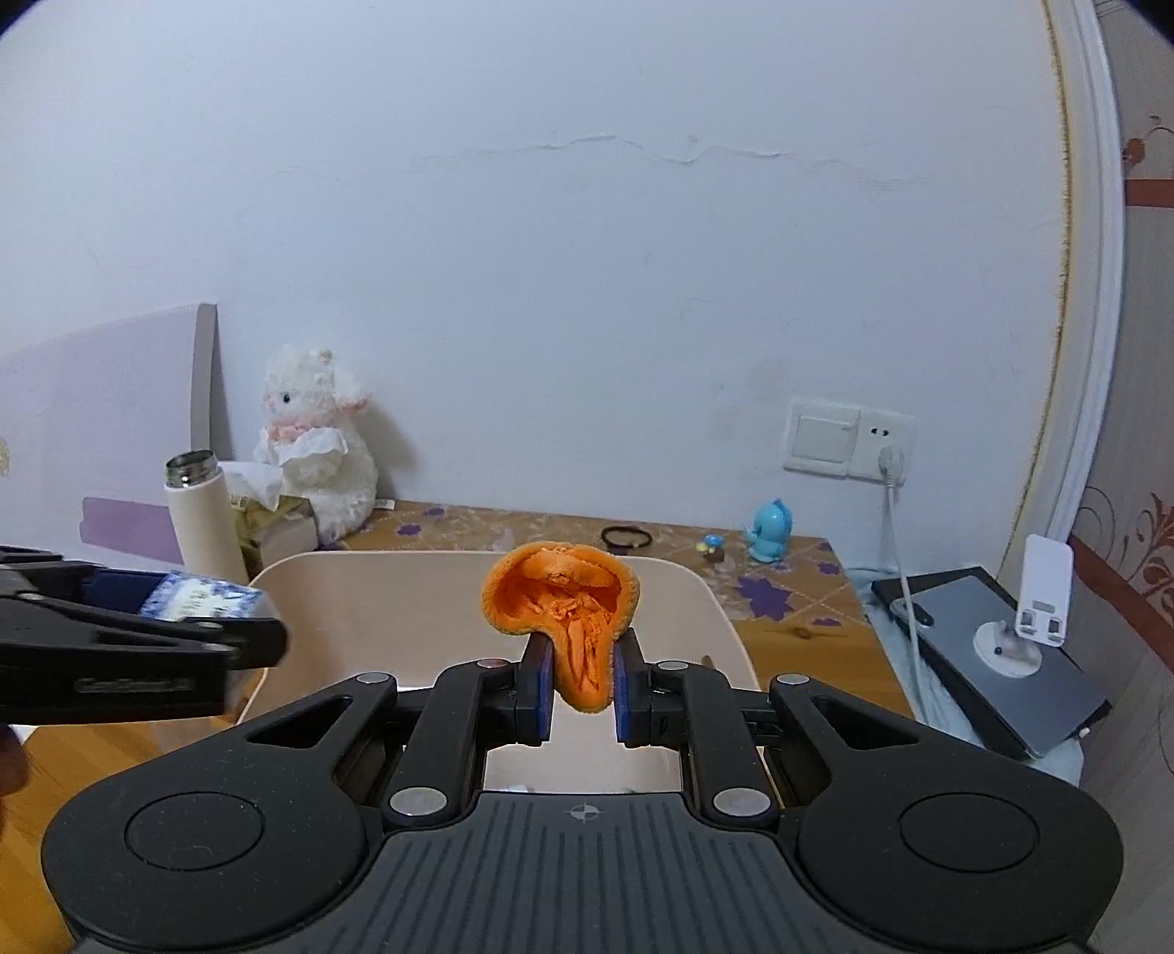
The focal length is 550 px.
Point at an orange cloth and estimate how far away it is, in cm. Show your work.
Pixel: (565, 609)
Endpoints: (481, 602), (618, 638)
Span in the image = sqrt((618 - 481)^2 + (638 - 602)^2) = 142 px
Real span: about 3.6 cm
Distance = focal length * real span / span in the image = 550 * 3.6 / 142 = 13.9 cm
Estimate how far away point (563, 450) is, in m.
0.672
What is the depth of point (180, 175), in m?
0.529
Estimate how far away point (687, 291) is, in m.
0.575
